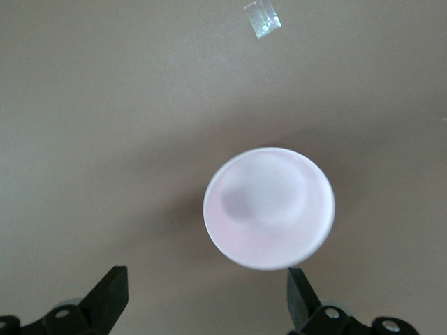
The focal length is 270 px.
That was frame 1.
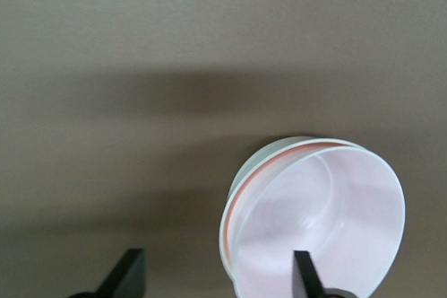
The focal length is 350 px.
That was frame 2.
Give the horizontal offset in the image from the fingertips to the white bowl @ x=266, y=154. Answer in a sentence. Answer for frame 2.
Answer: Lining my fingers up with the white bowl @ x=266, y=154 takes a sideways move of 27 mm right.
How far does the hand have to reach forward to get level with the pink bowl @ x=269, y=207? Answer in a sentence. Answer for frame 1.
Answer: Counting only the direction the gripper points, the pink bowl @ x=269, y=207 is ahead of the jaw tips by 115 mm.
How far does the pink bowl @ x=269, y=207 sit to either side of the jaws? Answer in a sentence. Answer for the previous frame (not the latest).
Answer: The lateral shift required before the jaws line up with the pink bowl @ x=269, y=207 is 55 mm right.
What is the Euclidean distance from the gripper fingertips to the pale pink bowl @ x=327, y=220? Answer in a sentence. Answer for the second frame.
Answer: The pale pink bowl @ x=327, y=220 is located 121 mm from the end effector's fingertips.
